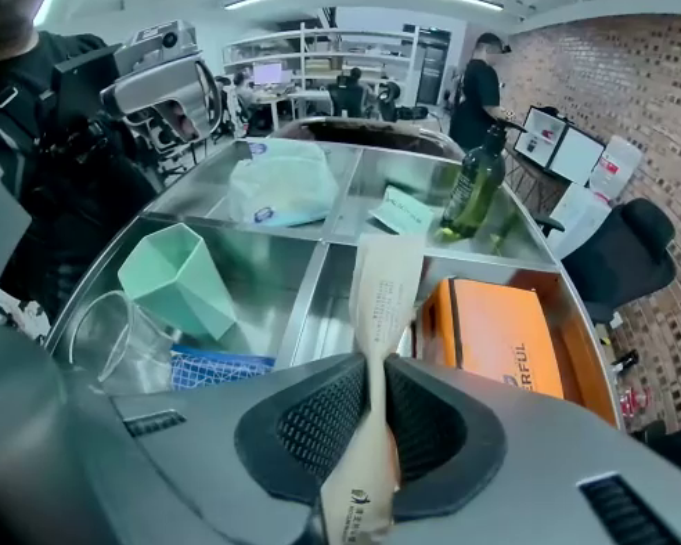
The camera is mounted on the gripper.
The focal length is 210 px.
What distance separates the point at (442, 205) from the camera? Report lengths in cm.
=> approx. 38.9 centimetres
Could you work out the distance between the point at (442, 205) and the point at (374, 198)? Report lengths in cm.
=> approx. 14.8 centimetres
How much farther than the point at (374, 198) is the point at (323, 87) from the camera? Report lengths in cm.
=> approx. 438.6 centimetres
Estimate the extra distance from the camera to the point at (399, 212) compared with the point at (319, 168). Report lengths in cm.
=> approx. 6.3 centimetres
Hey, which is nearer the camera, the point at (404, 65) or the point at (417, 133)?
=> the point at (417, 133)
